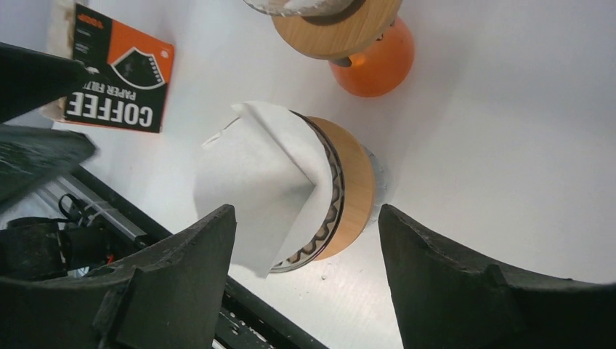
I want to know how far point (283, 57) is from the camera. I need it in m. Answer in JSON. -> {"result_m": 0.393}
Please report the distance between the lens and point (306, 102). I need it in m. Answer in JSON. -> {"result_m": 0.379}
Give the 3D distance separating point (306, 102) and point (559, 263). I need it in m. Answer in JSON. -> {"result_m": 0.300}
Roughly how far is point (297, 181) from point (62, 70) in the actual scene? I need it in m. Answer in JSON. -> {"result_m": 0.162}
